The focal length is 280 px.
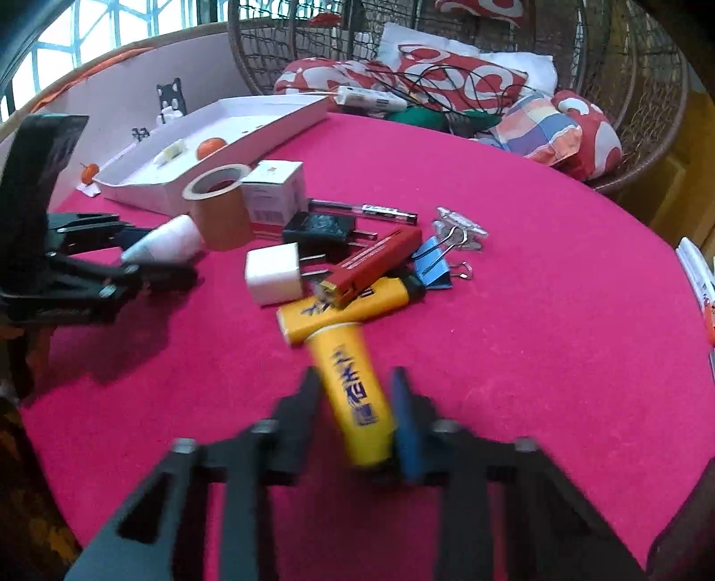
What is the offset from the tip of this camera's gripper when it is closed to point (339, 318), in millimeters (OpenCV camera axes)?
(-9, -28, 7)

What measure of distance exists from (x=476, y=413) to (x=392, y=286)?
0.079 metres

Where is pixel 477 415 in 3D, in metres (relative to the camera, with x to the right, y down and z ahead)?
(0.059, 0.055, 0.116)

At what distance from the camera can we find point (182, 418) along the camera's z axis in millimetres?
114

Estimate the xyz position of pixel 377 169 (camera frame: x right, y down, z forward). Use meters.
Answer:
(0.023, -0.132, 0.253)

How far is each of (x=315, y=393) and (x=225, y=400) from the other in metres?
0.057

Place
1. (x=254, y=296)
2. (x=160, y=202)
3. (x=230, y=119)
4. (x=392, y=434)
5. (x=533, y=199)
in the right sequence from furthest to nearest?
(x=230, y=119) > (x=533, y=199) > (x=160, y=202) > (x=254, y=296) > (x=392, y=434)

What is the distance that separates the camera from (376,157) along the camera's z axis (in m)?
0.270

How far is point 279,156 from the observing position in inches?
10.99

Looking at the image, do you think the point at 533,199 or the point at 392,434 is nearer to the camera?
the point at 392,434

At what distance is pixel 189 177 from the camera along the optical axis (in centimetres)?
19.6

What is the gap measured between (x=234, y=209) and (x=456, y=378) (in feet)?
0.549

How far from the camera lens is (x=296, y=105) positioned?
364 mm

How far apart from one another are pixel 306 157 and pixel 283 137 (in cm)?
6.4

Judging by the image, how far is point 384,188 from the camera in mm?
230

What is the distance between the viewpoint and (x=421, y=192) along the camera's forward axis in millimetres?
227

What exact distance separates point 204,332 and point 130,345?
6.3cm

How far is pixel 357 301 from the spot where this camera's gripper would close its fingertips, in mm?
38

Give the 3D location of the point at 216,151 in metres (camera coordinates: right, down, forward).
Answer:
(-0.131, -0.143, 0.210)

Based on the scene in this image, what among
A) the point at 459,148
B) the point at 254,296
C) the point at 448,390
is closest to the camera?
the point at 448,390

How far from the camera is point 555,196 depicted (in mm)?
241

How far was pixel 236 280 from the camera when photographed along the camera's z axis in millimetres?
168

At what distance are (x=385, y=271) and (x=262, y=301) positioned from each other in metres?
0.071

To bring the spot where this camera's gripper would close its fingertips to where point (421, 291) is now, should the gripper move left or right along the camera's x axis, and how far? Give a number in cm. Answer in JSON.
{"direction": "right", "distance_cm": 3.6}

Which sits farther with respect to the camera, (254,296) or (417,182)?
(417,182)

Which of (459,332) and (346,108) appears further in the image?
(346,108)

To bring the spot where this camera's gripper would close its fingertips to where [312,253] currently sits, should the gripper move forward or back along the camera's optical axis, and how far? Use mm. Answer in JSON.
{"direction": "forward", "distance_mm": 40}
